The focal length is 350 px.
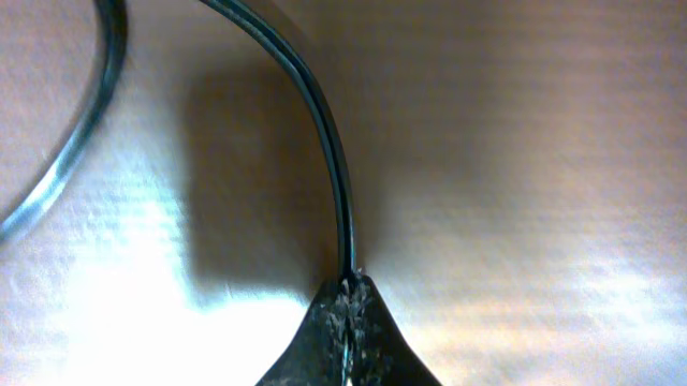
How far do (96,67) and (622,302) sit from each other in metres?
0.17

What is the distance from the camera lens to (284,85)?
0.267 ft

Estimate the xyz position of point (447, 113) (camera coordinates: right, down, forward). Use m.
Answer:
(0.027, -0.020, 0.089)

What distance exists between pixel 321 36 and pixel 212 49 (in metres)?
0.03

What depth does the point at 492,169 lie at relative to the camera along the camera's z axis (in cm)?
9.6

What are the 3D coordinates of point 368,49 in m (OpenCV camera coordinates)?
(0.007, -0.033, 0.082)

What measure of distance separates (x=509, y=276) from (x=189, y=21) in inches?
4.34

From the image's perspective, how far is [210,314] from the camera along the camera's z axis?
0.313 ft

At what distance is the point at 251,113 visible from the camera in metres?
0.08

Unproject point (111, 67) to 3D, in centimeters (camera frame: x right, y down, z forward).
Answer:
(-5.0, -2.7, 7.5)

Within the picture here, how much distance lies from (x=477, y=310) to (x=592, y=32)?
84 mm

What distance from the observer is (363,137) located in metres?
0.09

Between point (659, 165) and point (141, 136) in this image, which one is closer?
point (141, 136)

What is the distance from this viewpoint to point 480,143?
0.09 m

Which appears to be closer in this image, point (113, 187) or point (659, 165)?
point (113, 187)

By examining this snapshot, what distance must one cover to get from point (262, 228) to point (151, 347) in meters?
0.05

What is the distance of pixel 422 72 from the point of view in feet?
0.28

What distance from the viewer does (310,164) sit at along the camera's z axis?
0.09 meters

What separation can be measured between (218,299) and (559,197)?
10.2 cm

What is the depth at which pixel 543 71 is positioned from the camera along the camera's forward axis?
9.0 cm
